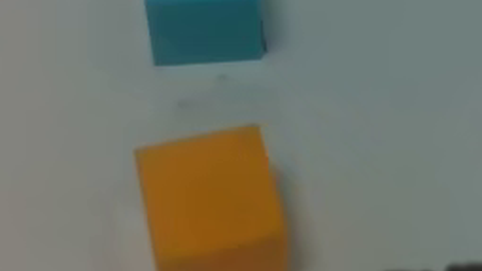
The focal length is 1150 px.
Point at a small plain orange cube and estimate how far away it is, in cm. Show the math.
Location: (214, 215)
Edge pixels: (150, 232), (280, 204)
Span in the image = sqrt((280 - 150)^2 + (232 - 204)^2) = 133 px
Real span: about 4.0 cm
Distance from the camera = focal length * real span / span in the image = 1150 * 4.0 / 133 = 34.6 cm
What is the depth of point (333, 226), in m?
0.403
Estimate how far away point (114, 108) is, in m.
0.425
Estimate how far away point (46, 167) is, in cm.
40.8
